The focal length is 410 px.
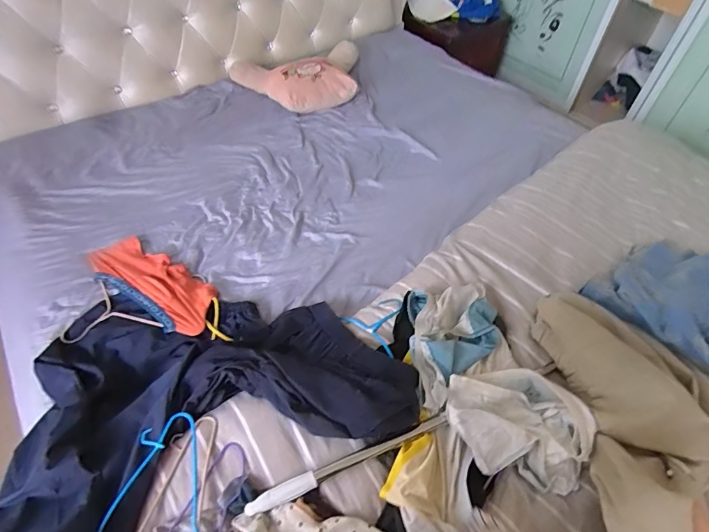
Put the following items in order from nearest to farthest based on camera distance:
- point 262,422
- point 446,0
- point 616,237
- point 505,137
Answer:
point 262,422
point 616,237
point 505,137
point 446,0

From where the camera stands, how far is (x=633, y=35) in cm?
183.4

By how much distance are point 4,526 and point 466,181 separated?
1227 mm

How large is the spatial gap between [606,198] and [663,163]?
218 millimetres

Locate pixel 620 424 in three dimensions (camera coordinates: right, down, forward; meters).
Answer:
(0.422, 0.251, 0.648)

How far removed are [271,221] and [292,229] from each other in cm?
6.8

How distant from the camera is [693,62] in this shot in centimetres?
152.7

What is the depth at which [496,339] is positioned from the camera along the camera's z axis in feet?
2.596

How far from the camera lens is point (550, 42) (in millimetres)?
1922

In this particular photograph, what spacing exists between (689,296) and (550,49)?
160.0 cm

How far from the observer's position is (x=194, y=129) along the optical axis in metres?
1.364

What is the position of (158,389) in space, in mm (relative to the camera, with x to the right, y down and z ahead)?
(-345, 218, 719)

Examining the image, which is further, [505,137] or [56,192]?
[505,137]

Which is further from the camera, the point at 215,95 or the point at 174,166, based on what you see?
the point at 215,95

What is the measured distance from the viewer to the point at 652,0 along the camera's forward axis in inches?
64.90

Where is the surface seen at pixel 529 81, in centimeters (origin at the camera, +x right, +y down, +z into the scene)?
(88.8, -93.7, 207.5)

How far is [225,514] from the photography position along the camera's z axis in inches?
24.45

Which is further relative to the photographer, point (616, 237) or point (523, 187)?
point (523, 187)

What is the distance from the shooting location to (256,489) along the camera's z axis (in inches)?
25.50

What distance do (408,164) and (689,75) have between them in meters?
1.211

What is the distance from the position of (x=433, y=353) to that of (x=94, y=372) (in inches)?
25.69

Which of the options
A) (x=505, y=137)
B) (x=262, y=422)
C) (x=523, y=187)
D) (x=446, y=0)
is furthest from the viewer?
(x=446, y=0)

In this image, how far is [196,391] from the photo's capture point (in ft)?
2.354
